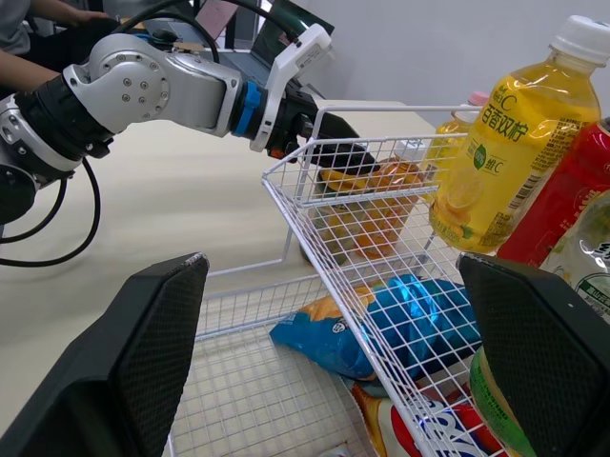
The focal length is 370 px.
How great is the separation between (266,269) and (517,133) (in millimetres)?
274

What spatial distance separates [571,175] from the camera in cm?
18.9

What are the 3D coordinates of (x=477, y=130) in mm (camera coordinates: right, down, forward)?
(109, -64, 236)

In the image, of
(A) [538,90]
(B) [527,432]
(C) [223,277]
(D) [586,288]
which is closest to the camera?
(B) [527,432]

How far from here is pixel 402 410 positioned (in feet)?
0.463

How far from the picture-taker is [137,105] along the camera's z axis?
28.3 cm

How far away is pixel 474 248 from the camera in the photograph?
25.8cm

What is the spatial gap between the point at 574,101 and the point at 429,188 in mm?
137

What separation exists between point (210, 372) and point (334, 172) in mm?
210

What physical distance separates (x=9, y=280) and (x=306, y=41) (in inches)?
13.52

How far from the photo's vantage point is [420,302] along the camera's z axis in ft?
0.925

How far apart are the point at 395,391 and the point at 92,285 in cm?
31.9

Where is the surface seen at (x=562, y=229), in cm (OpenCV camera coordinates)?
(13.7, -0.1, 19.7)

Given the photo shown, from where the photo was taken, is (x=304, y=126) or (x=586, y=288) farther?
(x=304, y=126)

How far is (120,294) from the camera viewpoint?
0.070m

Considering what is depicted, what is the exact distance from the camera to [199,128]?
32.4 cm

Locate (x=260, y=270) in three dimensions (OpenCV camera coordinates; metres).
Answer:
(-0.050, 0.044, 0.405)

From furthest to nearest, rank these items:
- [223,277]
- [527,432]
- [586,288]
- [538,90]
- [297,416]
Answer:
[223,277] → [297,416] → [538,90] → [586,288] → [527,432]

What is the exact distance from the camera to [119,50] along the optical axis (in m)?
0.263

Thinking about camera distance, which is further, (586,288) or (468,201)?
(468,201)

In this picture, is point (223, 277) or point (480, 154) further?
point (223, 277)

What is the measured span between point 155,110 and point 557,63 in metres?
0.273

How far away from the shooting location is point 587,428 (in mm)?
60
